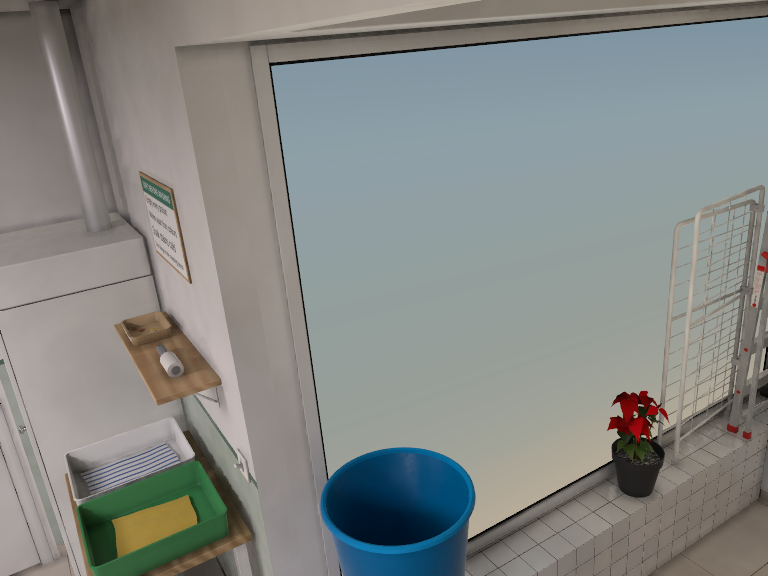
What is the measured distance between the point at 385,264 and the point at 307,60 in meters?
0.64

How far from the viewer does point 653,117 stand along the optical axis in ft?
7.99

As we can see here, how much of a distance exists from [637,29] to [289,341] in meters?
1.64

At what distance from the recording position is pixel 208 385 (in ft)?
6.45

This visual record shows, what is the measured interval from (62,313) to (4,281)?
228 mm

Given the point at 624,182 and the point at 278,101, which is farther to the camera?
the point at 624,182

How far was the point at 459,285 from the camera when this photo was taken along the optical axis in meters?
2.15

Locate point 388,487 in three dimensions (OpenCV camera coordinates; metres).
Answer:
(0.015, 0.666, 2.128)

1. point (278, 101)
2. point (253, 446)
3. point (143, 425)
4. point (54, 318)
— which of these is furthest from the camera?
point (143, 425)

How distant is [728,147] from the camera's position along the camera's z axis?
2736 millimetres

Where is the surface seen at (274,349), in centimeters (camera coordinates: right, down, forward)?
(-31.5, 17.7, 183.5)

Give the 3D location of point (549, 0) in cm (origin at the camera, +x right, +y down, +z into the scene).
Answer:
(40.0, -69.5, 153.9)

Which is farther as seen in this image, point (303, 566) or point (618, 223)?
point (618, 223)

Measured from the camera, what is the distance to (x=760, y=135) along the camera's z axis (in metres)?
2.84

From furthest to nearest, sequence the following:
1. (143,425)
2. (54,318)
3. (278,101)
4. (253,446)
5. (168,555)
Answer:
(143,425)
(54,318)
(168,555)
(253,446)
(278,101)

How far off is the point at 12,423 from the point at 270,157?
2.23 metres

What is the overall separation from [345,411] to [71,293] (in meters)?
1.20

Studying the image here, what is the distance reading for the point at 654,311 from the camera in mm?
2771

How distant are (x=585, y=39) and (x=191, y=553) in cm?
214.5

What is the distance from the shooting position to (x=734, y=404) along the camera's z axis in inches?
121.76

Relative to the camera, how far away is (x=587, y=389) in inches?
105.08

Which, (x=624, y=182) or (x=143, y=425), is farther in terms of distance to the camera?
(x=143, y=425)

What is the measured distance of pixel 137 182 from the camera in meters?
2.37
